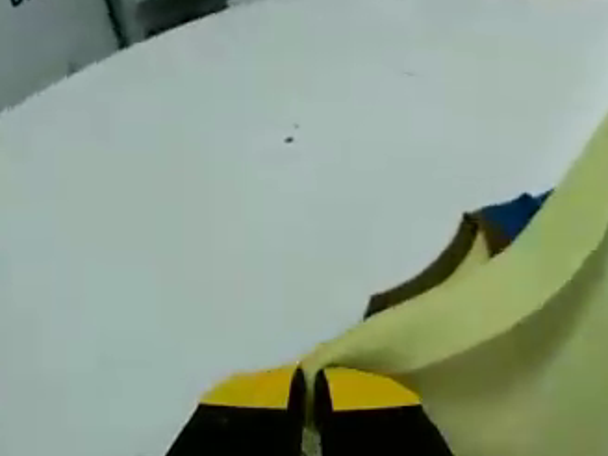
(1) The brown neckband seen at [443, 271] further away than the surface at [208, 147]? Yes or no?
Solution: No.
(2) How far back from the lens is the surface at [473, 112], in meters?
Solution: Close to 0.440 meters.
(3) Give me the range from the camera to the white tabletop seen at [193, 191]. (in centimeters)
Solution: The camera is 39.4 centimeters from the white tabletop seen at [193, 191].
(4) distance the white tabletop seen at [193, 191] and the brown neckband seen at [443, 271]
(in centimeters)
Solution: My estimate is 25.4 centimeters.
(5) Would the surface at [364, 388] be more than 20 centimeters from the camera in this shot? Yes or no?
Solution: No.
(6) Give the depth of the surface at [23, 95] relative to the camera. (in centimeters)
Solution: Depth: 183.1 centimeters.
